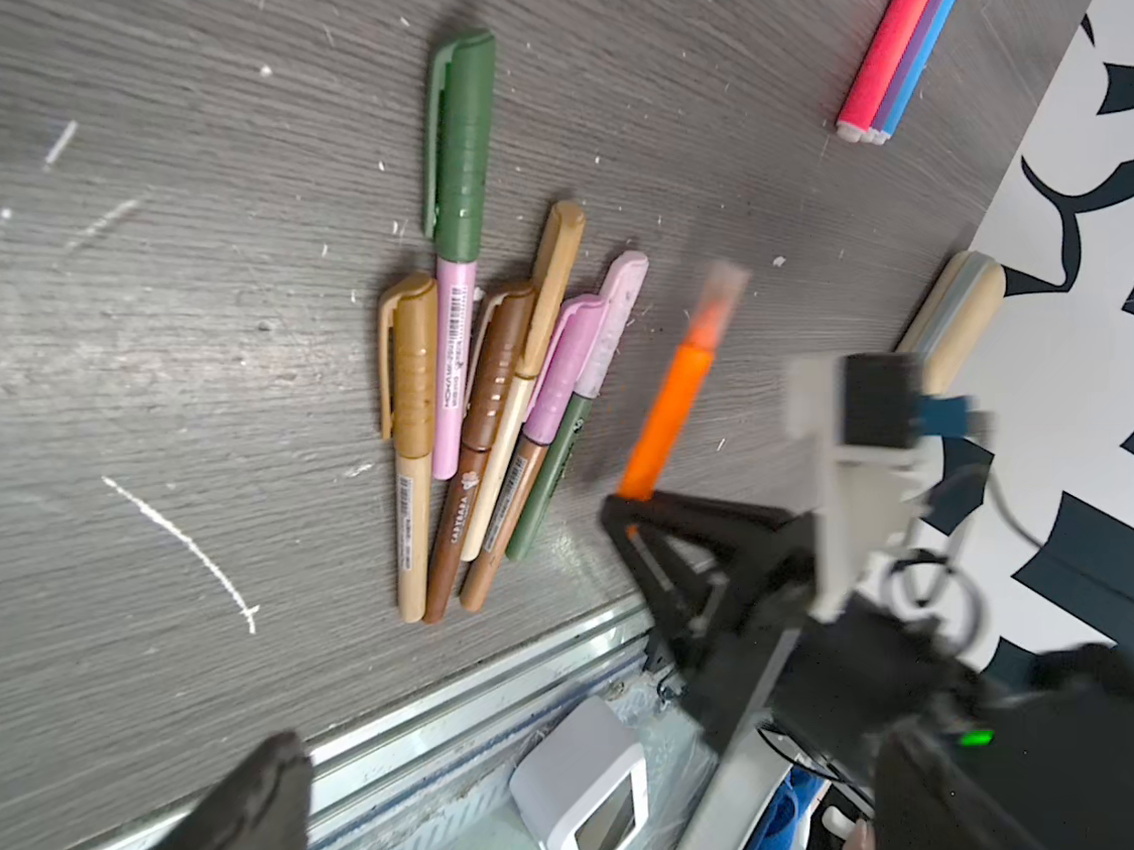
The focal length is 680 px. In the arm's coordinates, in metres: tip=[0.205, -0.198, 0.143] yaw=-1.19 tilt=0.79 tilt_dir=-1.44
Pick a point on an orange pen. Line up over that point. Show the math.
Orange pen: at (673, 418)
Going straight down, the gripper lands at: (200, 360)
Error right in the picture ≈ 0.171 m
Error up in the picture ≈ -0.100 m
Picture right, in the arm's axes = (cos(yaw), sin(yaw)) = (cos(-1.19), sin(-1.19)) = (0.372, -0.928)
Picture up, in the arm's axes = (-sin(yaw), cos(yaw)) = (0.928, 0.372)
Move = error right × picture right + error up × picture up = 0.171 × (0.372, -0.928) + (-0.100) × (0.928, 0.372) = (-0.029, -0.196) m
Goal = tip + move = (0.205, -0.198) + (-0.029, -0.196) = (0.176, -0.394) m
Distance to move = √((-0.029)² + (-0.196)²) = 0.198 m
Lined up already (within 0.02 m)? 0.198 ≥ 0.02, so no
